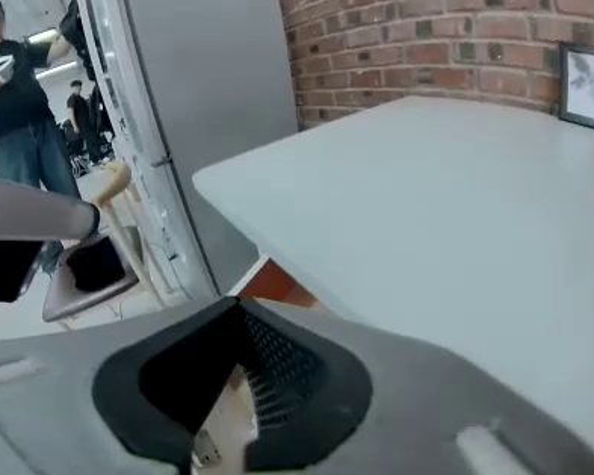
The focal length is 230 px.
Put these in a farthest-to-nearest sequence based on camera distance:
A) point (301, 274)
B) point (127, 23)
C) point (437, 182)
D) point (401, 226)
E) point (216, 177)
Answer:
point (127, 23) > point (216, 177) > point (437, 182) > point (401, 226) > point (301, 274)

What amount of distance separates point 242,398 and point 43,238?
37.4 centimetres

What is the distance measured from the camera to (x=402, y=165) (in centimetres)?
21.3

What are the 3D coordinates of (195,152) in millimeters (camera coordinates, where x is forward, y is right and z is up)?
(562, -279, 235)

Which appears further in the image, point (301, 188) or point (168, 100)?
point (168, 100)

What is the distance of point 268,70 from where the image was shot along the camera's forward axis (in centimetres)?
59.7

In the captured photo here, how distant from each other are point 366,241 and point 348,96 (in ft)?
2.226

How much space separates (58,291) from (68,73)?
4.699 metres

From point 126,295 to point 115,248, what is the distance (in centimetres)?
18.1

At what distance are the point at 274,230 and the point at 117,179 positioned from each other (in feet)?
1.729

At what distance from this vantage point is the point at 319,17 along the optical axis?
528 millimetres

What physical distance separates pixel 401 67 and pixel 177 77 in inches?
23.27

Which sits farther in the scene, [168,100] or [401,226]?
[168,100]

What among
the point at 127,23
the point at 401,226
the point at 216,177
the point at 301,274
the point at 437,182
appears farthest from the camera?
the point at 127,23

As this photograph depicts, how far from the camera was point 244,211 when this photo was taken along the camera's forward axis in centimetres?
18.0

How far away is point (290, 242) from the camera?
0.151 meters

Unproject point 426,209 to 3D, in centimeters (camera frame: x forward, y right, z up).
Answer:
(16.7, 9.7, 1.7)

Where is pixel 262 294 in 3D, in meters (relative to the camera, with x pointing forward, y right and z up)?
(0.361, -0.052, -0.090)

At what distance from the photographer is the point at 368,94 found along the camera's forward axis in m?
0.605

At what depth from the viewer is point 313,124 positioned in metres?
0.817

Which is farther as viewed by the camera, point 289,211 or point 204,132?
point 204,132

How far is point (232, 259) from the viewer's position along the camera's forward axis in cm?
83.6

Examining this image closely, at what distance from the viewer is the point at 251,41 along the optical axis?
0.513m
